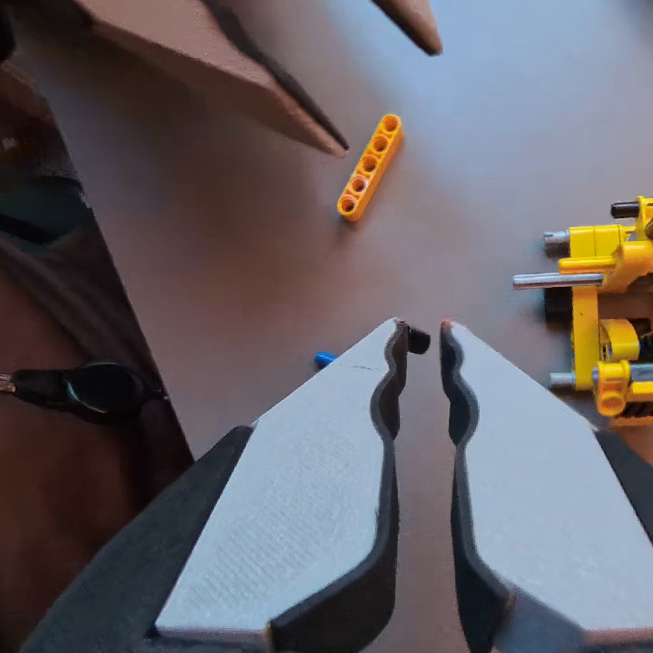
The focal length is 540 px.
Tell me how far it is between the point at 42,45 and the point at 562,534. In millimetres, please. 269 millimetres.
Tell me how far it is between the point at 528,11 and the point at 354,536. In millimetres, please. 202 millimetres.
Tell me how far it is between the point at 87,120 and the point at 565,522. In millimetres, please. 235 millimetres.
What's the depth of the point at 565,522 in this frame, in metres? 0.070 metres.
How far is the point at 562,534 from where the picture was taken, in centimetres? 6.8 centimetres.
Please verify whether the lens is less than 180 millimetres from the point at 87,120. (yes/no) No.
